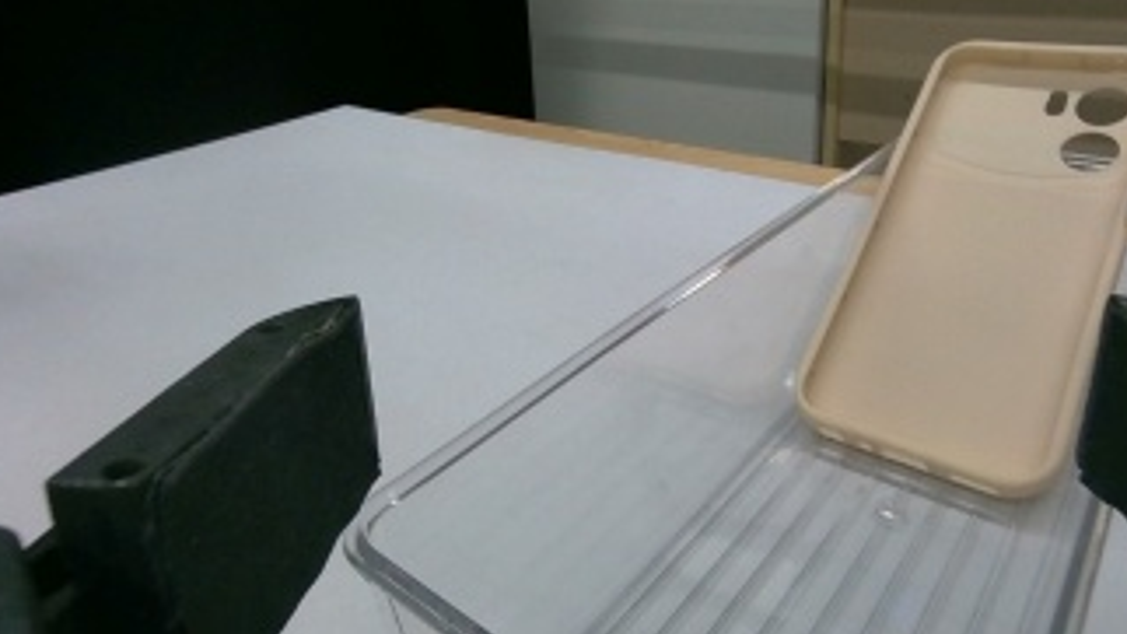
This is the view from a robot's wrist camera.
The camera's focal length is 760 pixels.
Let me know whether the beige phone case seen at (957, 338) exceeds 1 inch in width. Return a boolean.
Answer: True
